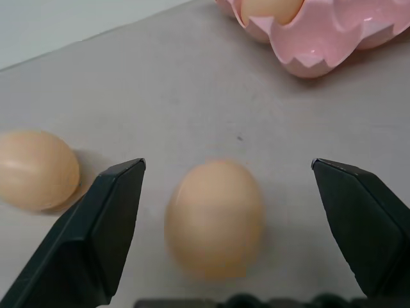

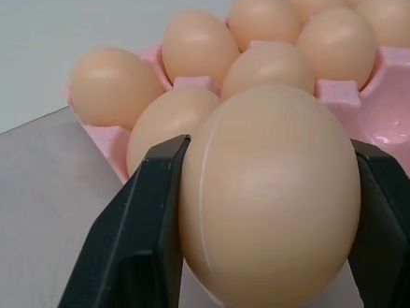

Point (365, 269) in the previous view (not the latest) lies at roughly 7.1 cm from the camera.
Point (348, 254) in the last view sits 8.1 cm from the camera.
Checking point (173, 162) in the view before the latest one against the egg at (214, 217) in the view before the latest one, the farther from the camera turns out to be point (173, 162) in the view before the latest one.
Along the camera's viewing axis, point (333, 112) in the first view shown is 16.6 cm out.
